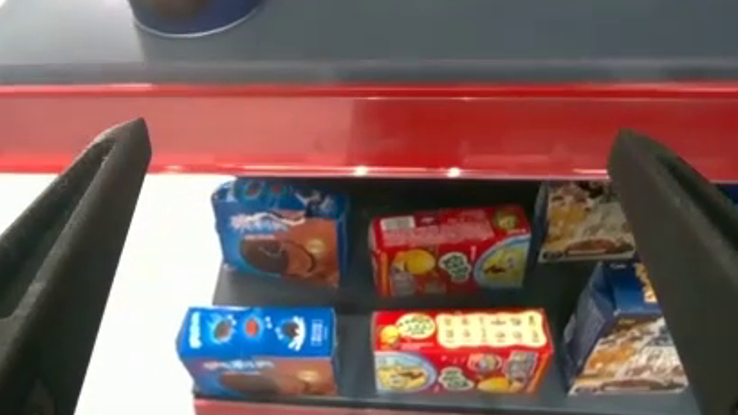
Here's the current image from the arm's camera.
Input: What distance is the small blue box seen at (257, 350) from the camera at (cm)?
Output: 48.1
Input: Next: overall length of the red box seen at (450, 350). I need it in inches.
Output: 5.6
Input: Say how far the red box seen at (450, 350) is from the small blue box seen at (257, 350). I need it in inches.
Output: 6.2
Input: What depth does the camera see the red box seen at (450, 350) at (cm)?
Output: 47.8
